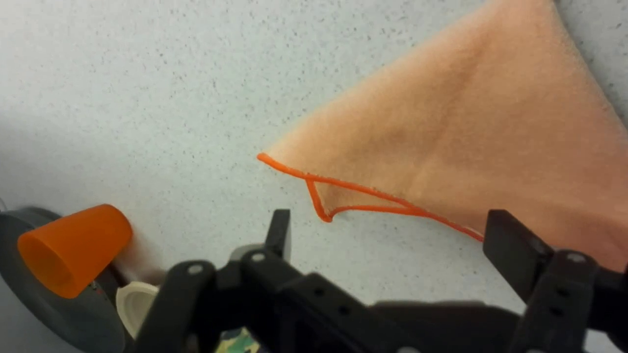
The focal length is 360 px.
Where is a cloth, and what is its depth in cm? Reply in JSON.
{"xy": [442, 137], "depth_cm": 20.7}
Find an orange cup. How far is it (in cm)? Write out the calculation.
Pixel: (74, 249)
Endpoints: (55, 220), (103, 270)
Size in pixels = sqrt((103 - 55)^2 + (270 - 220)^2) = 69 px
Physical size: about 6.7 cm
Depth = focal length * physical size / size in pixels = 360 * 6.7 / 69 = 35.0 cm
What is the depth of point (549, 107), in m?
0.179
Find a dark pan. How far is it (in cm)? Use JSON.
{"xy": [64, 319], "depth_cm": 53.3}
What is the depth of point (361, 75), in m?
0.223
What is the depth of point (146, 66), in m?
0.287
